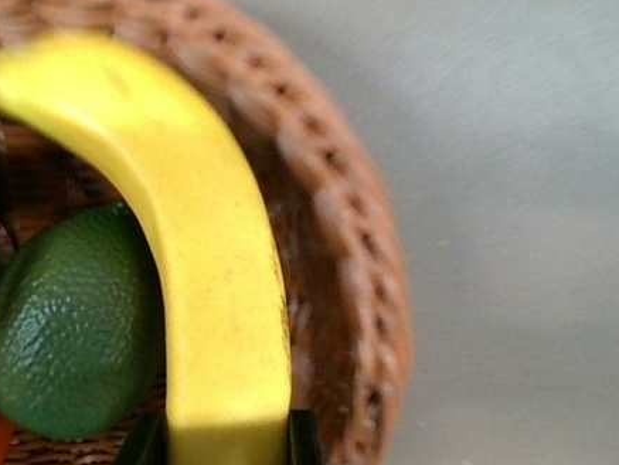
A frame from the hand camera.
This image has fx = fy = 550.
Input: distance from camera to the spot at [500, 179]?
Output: 0.234 m
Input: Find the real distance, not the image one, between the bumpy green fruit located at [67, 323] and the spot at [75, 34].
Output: 0.095 m
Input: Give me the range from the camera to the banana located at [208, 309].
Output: 0.144 m
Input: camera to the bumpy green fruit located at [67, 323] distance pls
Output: 0.172 m
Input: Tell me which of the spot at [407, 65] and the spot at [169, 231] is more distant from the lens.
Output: The spot at [407, 65]
